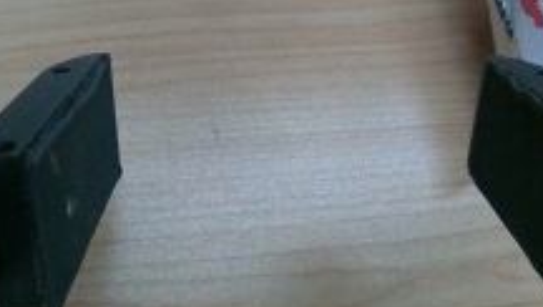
1. Looking at this photo, would you say the surface at (400, 71) is nearer to the camera than the surface at (137, 242)? True or false?
false
2. Estimate depth: the surface at (252, 129). Reply in plain English.
I'd say 13.8 cm.
3. Along the viewing direction, how far away is the surface at (270, 232)? Reply in plain English.
12.8 cm.
4. Please compute the straight-line distance between the surface at (330, 182) and the surface at (292, 109). Reply in plain English.
Best guess: 2.1 cm.
5. How far is the surface at (400, 71) located from the surface at (252, 129)? Reply in plain English.
Somewhere around 5.0 cm.
6. The surface at (292, 109) is how far from the camera? Reply in plain English.
14.3 cm.
